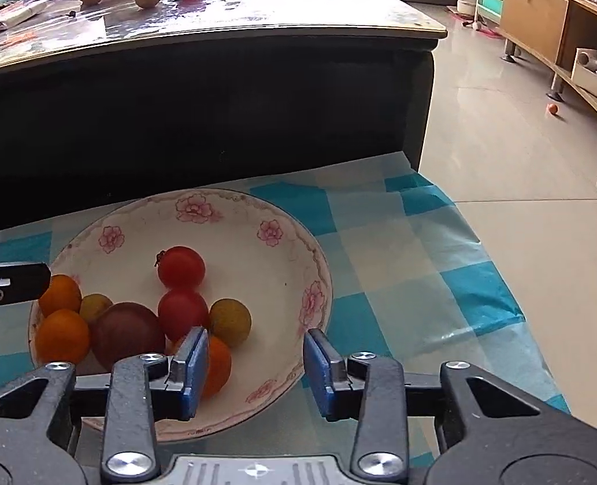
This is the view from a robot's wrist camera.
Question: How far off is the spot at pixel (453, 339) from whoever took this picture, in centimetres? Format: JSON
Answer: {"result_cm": 24.8}

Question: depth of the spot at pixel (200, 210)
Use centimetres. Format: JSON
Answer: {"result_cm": 29.8}

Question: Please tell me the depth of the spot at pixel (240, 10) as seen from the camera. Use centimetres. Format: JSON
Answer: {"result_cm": 30.8}

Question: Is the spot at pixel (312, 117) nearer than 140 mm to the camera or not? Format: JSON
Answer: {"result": false}

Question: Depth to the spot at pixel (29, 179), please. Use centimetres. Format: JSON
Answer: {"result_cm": 31.2}

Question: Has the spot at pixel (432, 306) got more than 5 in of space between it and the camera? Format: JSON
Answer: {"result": true}

